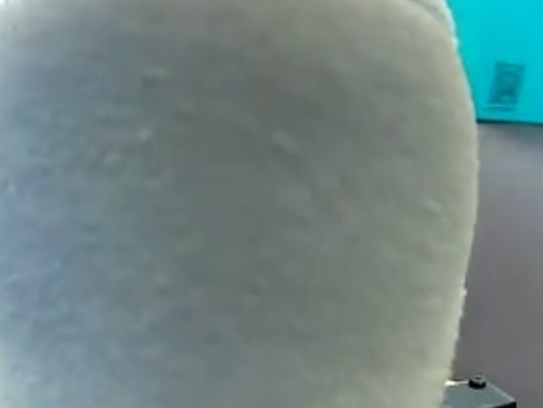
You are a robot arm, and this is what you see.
<question>Is the distance from the camera to the surface at (x=498, y=294) smaller than the distance from the camera to the surface at (x=419, y=251)? Yes or no?</question>
<answer>No</answer>
<question>From this vantage point, how far off is the surface at (x=11, y=294)?</question>
<answer>4.2 cm</answer>
<question>Tell me the distance from the camera to the surface at (x=464, y=208).</question>
<answer>5.3 cm</answer>
<question>How far would I have to move to get from the surface at (x=42, y=171) to the surface at (x=392, y=189) in a straight line?</question>
<answer>3.7 cm</answer>
